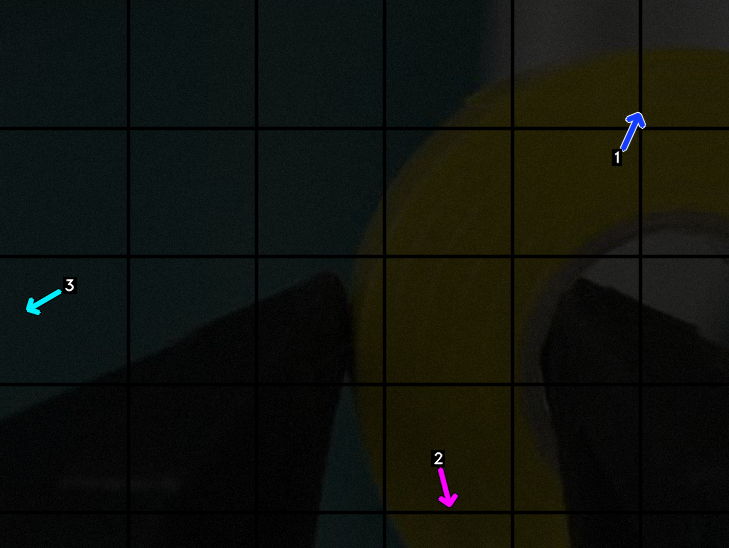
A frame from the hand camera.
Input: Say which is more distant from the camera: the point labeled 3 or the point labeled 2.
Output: The point labeled 3
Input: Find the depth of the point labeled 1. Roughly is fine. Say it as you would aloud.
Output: Fourteen centimetres
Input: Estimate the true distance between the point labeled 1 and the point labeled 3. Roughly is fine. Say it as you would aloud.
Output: Thirteen centimetres
